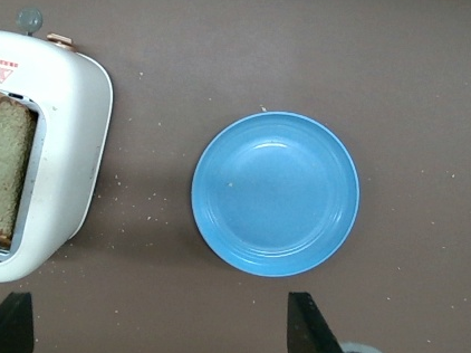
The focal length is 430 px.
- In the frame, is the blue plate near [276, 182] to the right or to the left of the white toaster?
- Right
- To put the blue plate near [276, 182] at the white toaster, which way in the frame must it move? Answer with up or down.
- Up
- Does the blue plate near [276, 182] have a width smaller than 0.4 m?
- Yes
